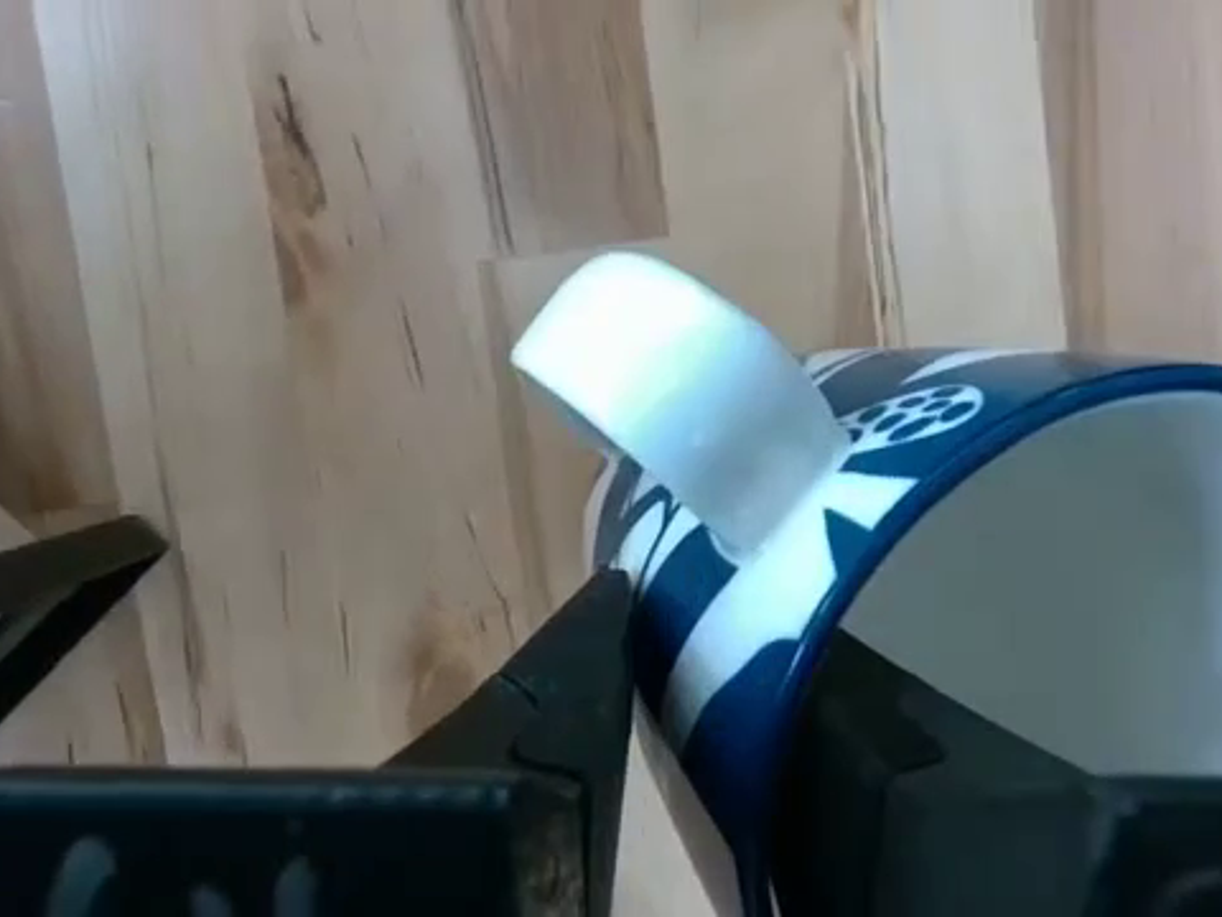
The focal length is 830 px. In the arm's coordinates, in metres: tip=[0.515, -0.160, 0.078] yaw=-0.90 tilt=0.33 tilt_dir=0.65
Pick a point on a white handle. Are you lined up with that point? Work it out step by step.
White handle: at (670, 383)
Spot straight below the gripper: (690, 609)
Offset right in the image ~ -0.004 m
Offset up in the image ~ 0.027 m
Image right, in the arm's axes = (cos(yaw), sin(yaw)) = (cos(-0.90), sin(-0.90)) = (0.622, -0.783)
Image up, in the arm's axes = (-sin(yaw), cos(yaw)) = (0.783, 0.622)
Move = offset right * image right + offset up * image up = -0.004 * (0.622, -0.783) + 0.027 * (0.783, 0.622) = (0.019, 0.020) m
New position = tip + move = (0.515, -0.160) + (0.019, 0.020) = (0.534, -0.140) m
Length of the move = sqrt(0.019**2 + 0.020**2) = 0.028 m
Lined up (within 0.02 m)? 0.028 >= 0.02, so no
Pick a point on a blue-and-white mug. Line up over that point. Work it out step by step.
Blue-and-white mug: at (1067, 587)
Spot straight below the gripper: (690, 609)
Offset right in the image ~ 0.058 m
Offset up in the image ~ 0.000 m
Image right, in the arm's axes = (cos(yaw), sin(yaw)) = (cos(-0.90), sin(-0.90)) = (0.622, -0.783)
Image up, in the arm's axes = (-sin(yaw), cos(yaw)) = (0.783, 0.622)
Move = offset right * image right + offset up * image up = 0.058 * (0.622, -0.783) + 0.000 * (0.783, 0.622) = (0.036, -0.045) m
New position = tip + move = (0.515, -0.160) + (0.036, -0.045) = (0.551, -0.205) m
Length of the move = sqrt(0.036**2 + (-0.045)**2) = 0.058 m
Lined up already (within 0.02 m)? 0.058 >= 0.02, so no
